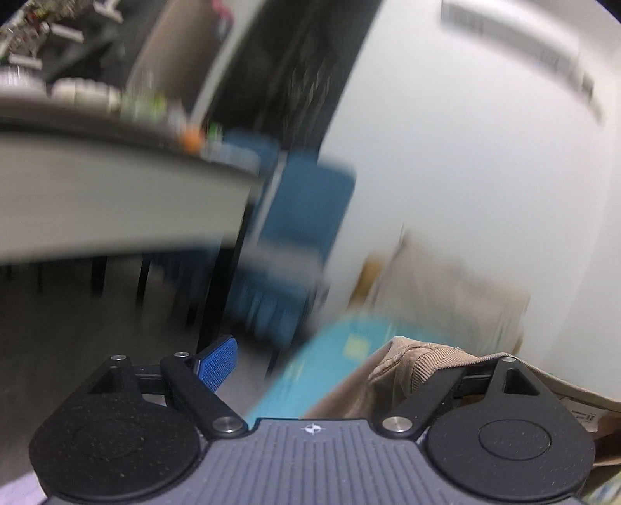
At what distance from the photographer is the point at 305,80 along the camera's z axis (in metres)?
1.414

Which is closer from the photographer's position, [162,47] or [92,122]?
[92,122]

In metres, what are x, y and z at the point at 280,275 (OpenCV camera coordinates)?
(-0.125, 0.023, 1.055)

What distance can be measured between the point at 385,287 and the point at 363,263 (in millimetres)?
241

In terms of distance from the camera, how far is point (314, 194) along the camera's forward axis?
1.349 meters

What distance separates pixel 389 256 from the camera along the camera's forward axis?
1300 millimetres

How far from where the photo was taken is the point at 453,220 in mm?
1192

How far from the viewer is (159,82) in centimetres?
120.6

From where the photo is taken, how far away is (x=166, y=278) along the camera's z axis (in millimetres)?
1172

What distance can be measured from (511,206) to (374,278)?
0.752 metres

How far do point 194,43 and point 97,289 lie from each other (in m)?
1.528

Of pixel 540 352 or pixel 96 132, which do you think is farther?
pixel 540 352

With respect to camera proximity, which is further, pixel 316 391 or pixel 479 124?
pixel 479 124

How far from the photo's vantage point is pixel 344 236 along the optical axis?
1.374 metres

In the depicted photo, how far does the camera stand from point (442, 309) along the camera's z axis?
1037 mm

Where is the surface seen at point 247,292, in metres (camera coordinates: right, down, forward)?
(-0.254, 0.089, 1.075)

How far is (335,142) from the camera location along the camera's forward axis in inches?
52.39

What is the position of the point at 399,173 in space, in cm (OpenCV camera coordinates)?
(39.9, -44.8, 124.7)

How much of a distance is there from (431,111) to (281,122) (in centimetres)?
82.8

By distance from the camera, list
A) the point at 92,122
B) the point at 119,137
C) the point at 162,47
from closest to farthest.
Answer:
the point at 92,122
the point at 119,137
the point at 162,47

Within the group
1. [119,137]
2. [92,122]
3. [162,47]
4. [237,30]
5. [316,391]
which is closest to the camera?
[92,122]

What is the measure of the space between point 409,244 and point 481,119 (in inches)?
29.35

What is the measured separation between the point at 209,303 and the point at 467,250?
43.23 inches
